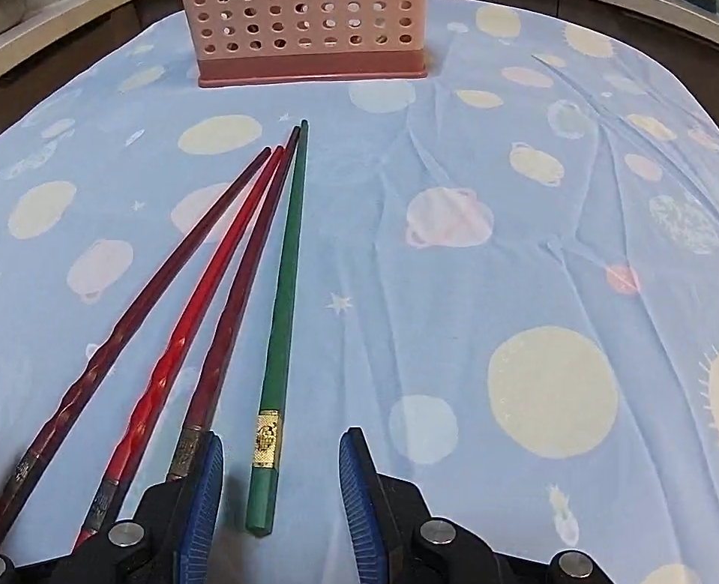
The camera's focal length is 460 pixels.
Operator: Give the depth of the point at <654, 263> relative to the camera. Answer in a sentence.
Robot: The camera sees the point at <654, 263> at a depth of 0.199 m.
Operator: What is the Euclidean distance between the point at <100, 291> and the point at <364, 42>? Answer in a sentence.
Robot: A straight line from the point at <100, 291> to the point at <364, 42> would be 0.260 m long.
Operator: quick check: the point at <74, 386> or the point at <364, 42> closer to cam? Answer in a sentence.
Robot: When the point at <74, 386> and the point at <364, 42> are compared by distance to the camera, the closer is the point at <74, 386>.
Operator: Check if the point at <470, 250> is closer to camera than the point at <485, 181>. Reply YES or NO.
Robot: YES
